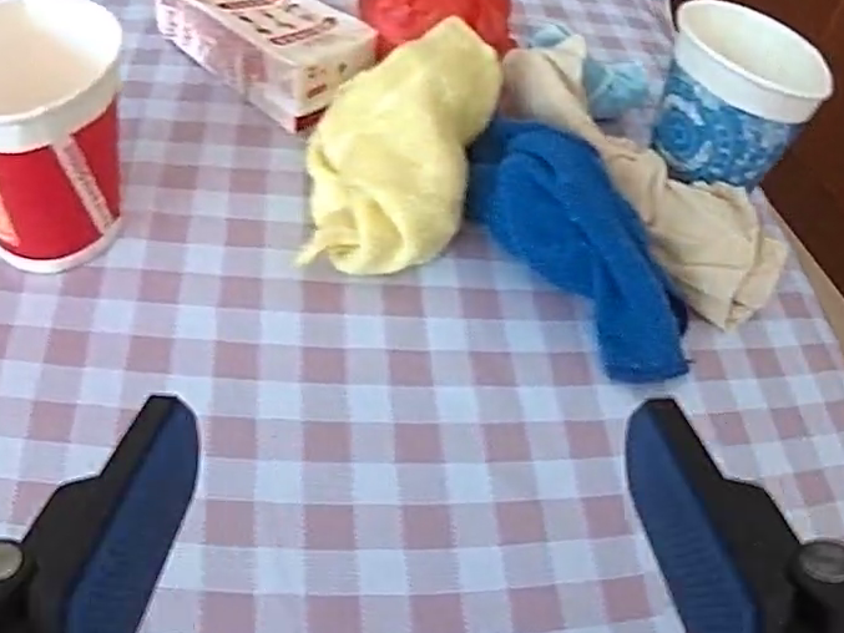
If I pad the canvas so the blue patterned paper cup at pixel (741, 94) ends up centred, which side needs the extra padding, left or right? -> right
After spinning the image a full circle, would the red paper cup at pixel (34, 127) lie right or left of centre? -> left
